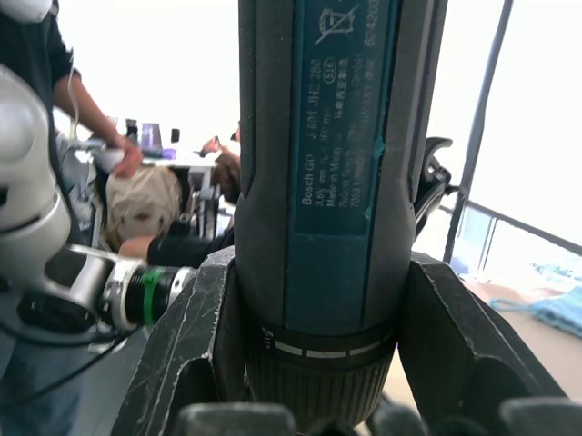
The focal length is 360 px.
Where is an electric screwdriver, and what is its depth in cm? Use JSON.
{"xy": [324, 218], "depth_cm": 6.3}
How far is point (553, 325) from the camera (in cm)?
65.8
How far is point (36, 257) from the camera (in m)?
0.309
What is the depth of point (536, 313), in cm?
68.6
